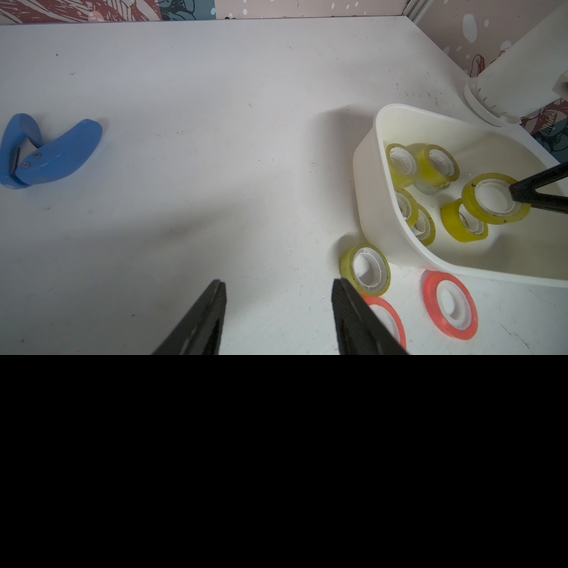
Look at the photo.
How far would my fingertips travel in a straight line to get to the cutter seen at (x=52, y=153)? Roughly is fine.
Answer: Approximately 20 cm.
